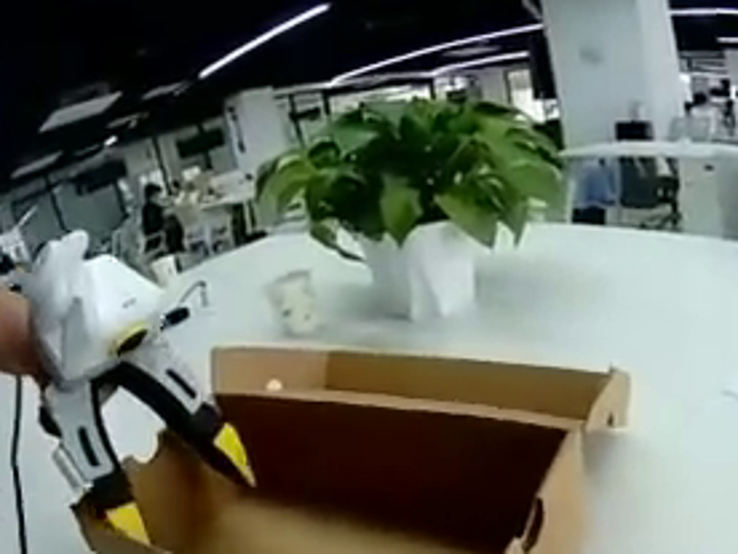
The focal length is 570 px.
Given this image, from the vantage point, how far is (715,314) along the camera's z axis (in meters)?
0.601

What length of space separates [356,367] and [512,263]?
0.506 metres

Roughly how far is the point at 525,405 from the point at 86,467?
0.332 meters

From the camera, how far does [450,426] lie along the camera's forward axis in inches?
12.44

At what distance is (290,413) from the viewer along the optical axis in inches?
15.27

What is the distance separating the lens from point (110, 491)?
29.8 centimetres

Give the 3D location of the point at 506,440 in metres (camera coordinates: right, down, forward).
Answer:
(0.077, 0.088, 0.296)

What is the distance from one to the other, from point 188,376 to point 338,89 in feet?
21.449

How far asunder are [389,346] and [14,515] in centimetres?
49.1

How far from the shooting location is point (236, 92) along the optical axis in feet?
20.695

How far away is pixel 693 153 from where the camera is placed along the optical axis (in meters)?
2.761

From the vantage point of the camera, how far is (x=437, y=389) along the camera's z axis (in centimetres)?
48.7

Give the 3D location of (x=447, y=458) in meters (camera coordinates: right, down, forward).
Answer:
(0.048, 0.108, 0.323)

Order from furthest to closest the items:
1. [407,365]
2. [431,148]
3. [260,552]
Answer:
[431,148]
[407,365]
[260,552]

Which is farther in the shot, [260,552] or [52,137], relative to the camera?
[52,137]

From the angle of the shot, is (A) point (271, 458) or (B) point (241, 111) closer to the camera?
(A) point (271, 458)

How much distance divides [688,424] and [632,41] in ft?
17.517

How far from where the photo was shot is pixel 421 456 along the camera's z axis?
33.4cm

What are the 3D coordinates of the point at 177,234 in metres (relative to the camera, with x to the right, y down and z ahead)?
(-1.935, -0.534, 5.625)

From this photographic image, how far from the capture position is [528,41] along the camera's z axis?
573.3 cm

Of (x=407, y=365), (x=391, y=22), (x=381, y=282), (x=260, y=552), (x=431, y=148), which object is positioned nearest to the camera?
(x=260, y=552)

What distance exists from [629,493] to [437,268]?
0.447 m
